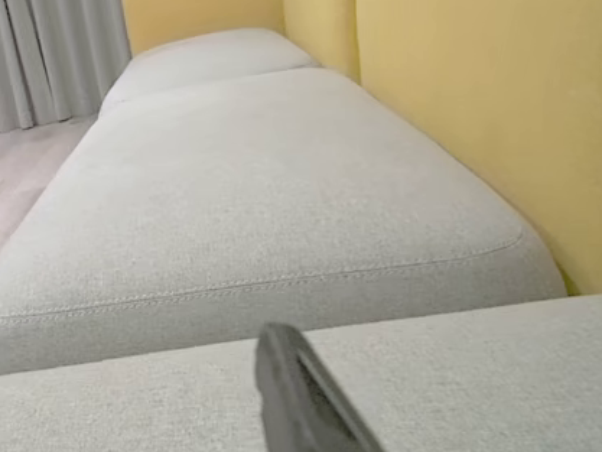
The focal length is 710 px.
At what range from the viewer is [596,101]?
0.658m

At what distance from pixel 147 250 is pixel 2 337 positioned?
0.163 meters

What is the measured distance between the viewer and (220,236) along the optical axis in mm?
691

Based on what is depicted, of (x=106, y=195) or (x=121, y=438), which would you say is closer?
(x=121, y=438)

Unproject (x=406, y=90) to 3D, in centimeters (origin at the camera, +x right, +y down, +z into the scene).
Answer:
(15.4, -20.9, 122.4)

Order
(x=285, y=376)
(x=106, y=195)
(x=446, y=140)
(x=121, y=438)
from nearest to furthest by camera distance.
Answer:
(x=285, y=376) → (x=121, y=438) → (x=106, y=195) → (x=446, y=140)

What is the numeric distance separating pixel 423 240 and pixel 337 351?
0.252 meters

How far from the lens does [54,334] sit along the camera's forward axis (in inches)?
24.39

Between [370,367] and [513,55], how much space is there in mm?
490

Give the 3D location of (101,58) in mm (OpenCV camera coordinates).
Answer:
(-984, -847, 3541)

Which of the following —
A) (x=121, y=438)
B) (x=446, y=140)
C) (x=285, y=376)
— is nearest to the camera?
(x=285, y=376)

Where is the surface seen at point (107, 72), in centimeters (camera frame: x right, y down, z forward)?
(-96.1, -77.9, 356.3)

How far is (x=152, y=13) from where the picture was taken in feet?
9.418

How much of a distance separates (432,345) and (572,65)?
0.356 m

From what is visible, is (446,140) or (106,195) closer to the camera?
(106,195)

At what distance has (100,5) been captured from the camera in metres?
3.466

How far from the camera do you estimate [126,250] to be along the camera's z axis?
682 millimetres

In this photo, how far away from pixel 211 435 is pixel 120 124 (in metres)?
0.997

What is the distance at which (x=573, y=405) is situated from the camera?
1.191 ft

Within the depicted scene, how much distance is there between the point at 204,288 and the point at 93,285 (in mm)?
105

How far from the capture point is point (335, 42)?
67.14 inches

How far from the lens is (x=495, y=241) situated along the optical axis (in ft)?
2.241
